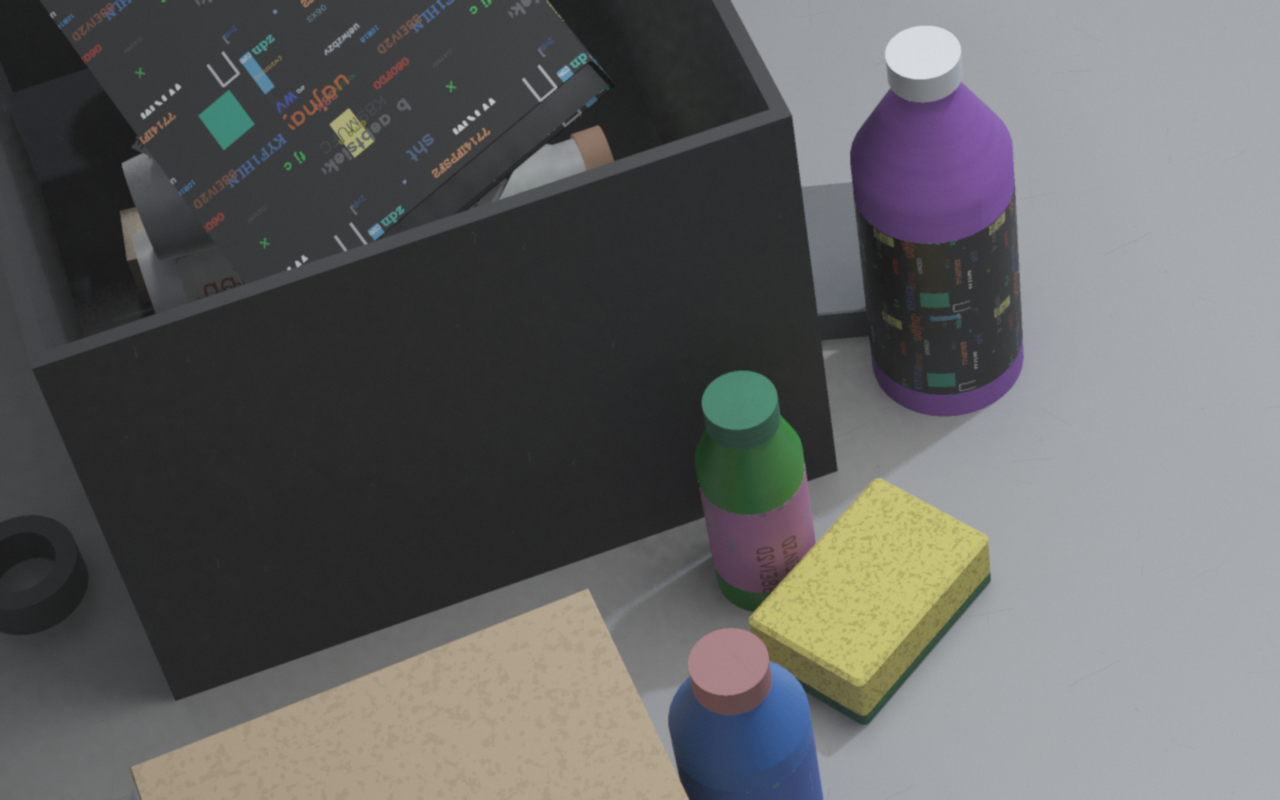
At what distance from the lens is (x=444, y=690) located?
3.902ft

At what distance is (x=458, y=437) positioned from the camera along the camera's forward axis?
4.136 ft

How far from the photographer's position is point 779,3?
1.547m

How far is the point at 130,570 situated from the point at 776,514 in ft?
0.854

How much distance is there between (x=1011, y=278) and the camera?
132.4cm

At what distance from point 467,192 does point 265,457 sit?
5.25 inches

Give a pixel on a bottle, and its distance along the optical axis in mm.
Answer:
(937,234), 1278 mm

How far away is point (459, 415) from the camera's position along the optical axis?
49.26 inches

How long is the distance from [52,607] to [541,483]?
0.225m

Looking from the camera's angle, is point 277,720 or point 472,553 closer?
point 277,720

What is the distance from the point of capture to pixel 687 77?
1.356 metres

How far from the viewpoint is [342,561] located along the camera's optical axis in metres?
1.293

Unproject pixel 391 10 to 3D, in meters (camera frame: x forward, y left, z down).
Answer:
(1.256, 0.100, -0.156)

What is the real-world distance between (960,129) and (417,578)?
0.294 m

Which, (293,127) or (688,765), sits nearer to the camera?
(688,765)

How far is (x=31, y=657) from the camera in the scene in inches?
53.10

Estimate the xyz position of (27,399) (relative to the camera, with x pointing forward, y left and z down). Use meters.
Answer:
(1.444, 0.282, 0.000)

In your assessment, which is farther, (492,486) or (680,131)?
(680,131)
